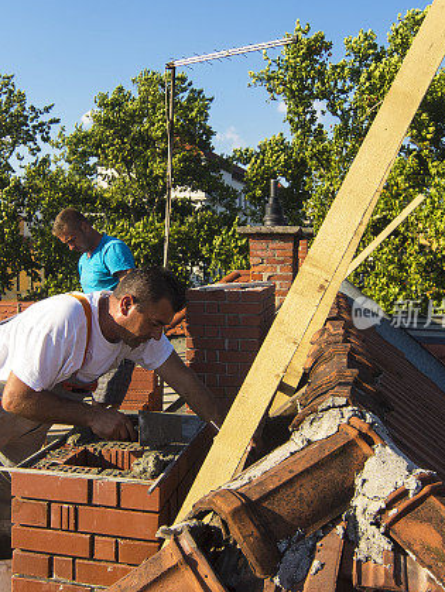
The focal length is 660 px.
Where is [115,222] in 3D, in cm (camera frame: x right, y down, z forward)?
(-415, -282, 2505)

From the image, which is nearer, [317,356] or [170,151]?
[317,356]

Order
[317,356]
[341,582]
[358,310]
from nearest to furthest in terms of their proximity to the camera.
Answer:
[341,582] < [317,356] < [358,310]

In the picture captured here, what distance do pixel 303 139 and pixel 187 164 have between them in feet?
16.1

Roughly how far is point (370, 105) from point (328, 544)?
82.4 ft

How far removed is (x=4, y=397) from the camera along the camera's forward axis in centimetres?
283

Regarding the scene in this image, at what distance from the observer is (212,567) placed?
179cm

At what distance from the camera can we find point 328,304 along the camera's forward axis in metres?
2.30

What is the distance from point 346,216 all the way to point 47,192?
23079mm

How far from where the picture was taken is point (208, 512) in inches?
76.6

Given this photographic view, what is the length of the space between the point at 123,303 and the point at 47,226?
898 inches

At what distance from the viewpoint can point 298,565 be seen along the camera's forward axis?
1832 mm

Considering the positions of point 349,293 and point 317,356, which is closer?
point 317,356

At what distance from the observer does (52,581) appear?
2.59 m

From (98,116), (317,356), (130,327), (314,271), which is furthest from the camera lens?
(98,116)

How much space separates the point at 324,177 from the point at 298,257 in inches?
748

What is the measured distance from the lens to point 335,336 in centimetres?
429

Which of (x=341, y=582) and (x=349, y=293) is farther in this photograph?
(x=349, y=293)

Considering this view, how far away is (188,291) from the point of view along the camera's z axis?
502 cm

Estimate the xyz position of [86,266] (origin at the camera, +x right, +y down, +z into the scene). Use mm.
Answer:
(-1108, -242, 5283)

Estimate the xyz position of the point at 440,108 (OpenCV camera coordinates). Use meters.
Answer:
(7.99, -6.95, 25.21)

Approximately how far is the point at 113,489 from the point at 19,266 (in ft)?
73.9

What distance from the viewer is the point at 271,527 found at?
1.80 metres
